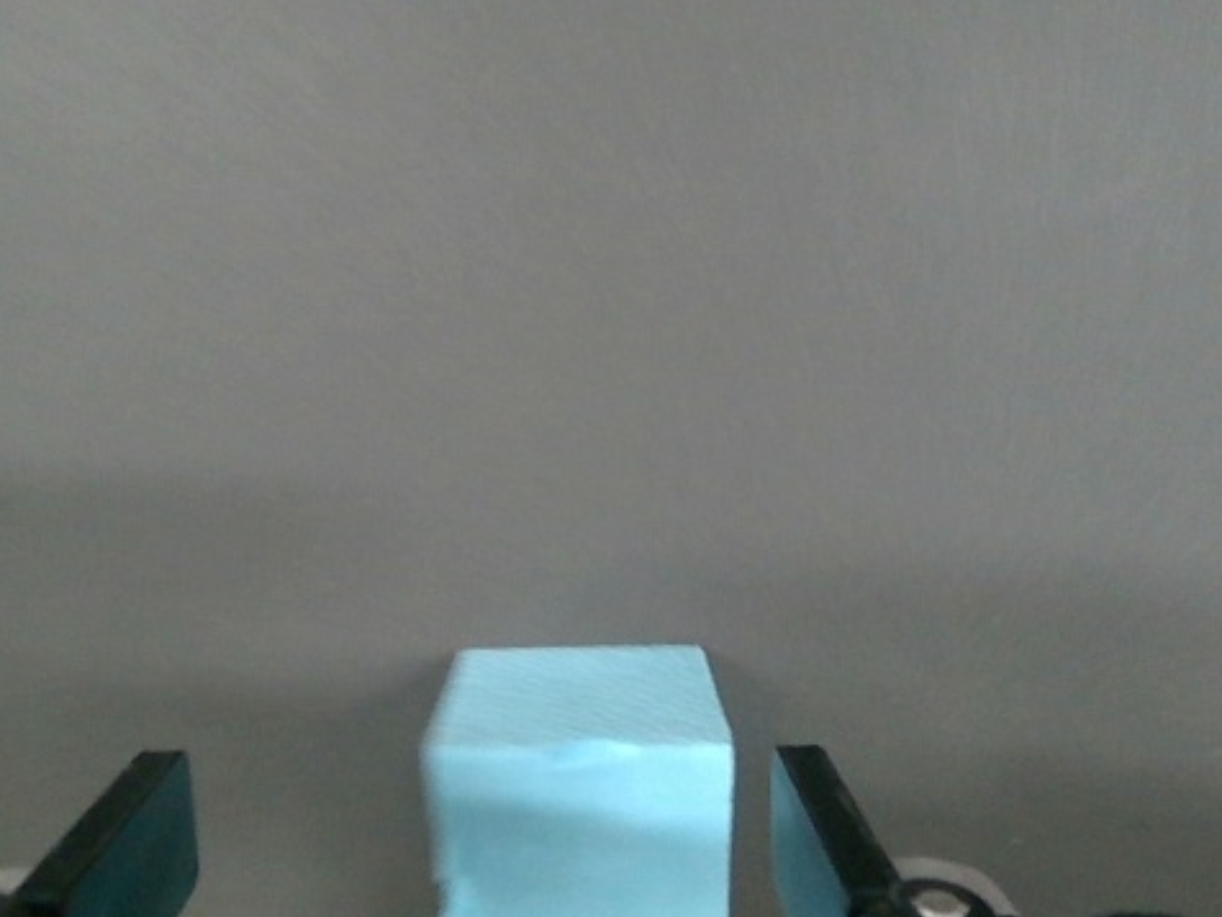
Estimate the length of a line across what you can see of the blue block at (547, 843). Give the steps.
Physical size ≈ 6.0 cm
Edge pixels: (432, 843), (732, 843)
Apparent size = 732 − 432 = 300 px
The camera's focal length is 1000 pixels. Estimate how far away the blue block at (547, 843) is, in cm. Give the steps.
Depth = focal length × physical size ÷ apparent size = 1000 × 6.0 ÷ 300 = 20.0 cm
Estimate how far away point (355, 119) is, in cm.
23.5
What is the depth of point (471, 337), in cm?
24.0
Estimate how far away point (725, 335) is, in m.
0.238
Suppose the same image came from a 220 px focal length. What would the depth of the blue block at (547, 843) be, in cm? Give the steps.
Depth = focal length × physical size ÷ apparent size = 220 × 6.0 ÷ 300 = 4.4 cm
